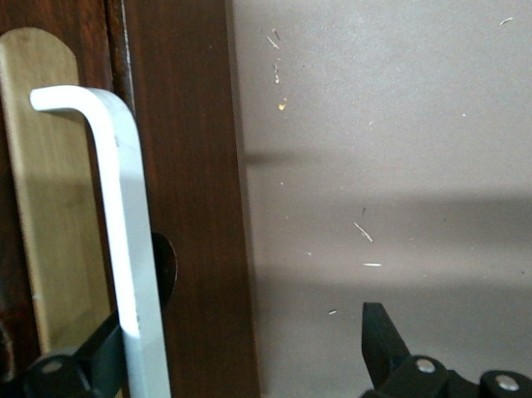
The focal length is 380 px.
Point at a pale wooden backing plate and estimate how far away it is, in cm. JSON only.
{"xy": [48, 154], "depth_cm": 12.7}
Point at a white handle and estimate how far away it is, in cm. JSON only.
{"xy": [106, 113], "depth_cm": 11.7}
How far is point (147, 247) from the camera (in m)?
0.127
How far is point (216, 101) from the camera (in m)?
0.236
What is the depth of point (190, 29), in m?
0.210
